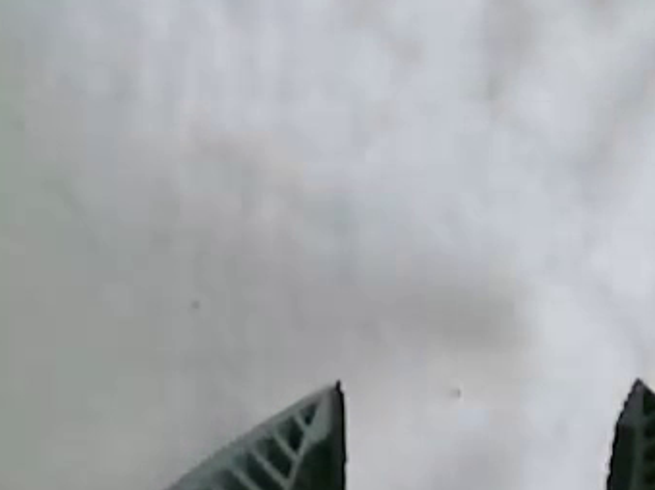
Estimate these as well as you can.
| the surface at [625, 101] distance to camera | 4.9 inches. |
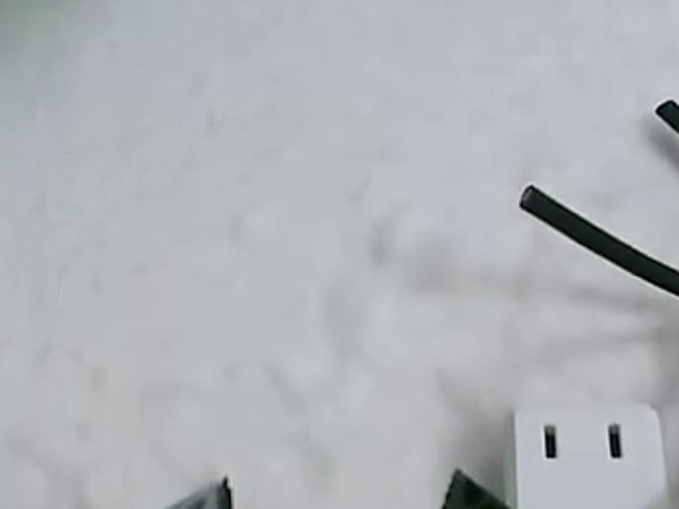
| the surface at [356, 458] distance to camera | 7.1 inches. |
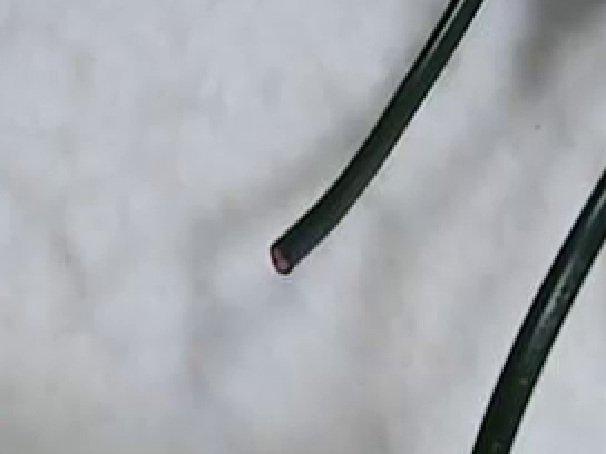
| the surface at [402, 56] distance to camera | 6.5 inches. |
